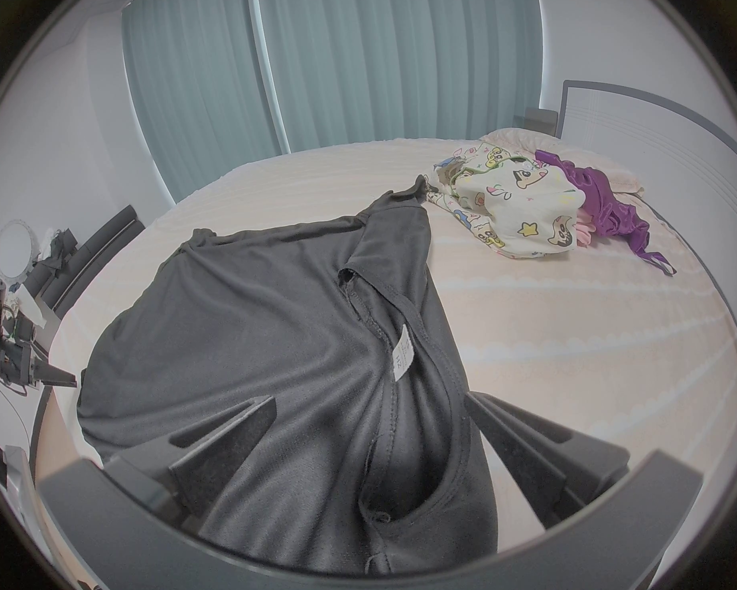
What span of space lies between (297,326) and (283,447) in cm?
10.1

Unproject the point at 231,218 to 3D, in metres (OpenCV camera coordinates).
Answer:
(-0.317, -0.177, 0.405)

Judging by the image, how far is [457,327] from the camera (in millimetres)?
167

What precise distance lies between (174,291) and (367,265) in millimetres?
295

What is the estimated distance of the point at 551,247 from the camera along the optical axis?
0.189 m

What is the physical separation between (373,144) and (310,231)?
84.2cm

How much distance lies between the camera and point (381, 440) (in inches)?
4.48

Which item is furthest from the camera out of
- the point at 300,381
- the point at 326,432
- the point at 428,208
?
the point at 428,208

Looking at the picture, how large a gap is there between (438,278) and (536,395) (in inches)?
5.44

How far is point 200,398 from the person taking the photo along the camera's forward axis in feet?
0.440

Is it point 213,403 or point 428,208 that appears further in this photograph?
point 428,208

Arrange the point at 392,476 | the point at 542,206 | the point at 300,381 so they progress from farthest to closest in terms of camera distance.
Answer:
the point at 542,206 > the point at 300,381 > the point at 392,476

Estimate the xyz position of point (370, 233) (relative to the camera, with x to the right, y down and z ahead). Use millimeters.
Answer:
(2, -78, 257)

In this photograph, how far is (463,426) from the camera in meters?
0.111

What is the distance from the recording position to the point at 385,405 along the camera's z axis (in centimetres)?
13.0

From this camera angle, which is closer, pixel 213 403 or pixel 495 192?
pixel 213 403

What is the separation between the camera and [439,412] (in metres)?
0.121

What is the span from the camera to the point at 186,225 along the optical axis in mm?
451

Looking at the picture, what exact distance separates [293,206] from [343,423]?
0.395 m

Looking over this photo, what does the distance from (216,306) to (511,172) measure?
41.9 cm

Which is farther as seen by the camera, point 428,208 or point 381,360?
point 428,208

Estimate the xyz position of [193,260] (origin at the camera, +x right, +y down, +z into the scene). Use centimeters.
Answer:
(-30.3, -6.0, 28.7)

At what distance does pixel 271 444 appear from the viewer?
11.4 centimetres
